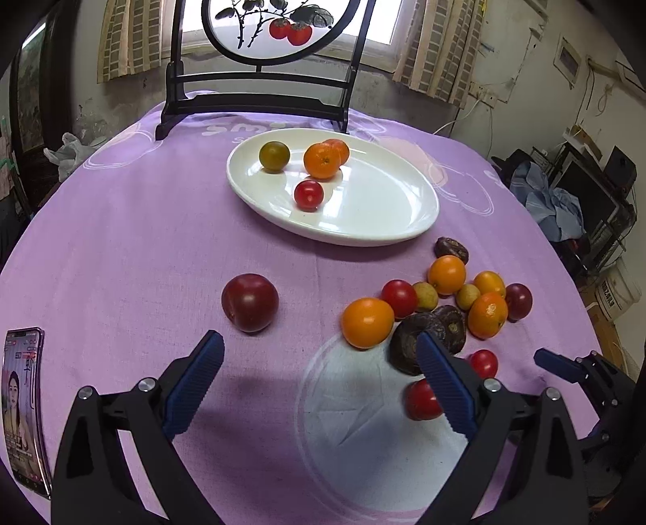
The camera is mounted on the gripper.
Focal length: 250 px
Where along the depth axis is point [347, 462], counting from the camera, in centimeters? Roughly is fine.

12 centimeters

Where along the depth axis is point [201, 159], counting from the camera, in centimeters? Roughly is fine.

30 centimeters

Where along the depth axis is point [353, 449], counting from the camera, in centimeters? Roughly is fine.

13 centimeters

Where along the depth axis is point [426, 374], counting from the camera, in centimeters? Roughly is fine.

10 centimeters

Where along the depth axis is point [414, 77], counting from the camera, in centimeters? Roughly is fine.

66 centimeters

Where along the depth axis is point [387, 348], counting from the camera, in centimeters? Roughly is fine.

18 centimeters

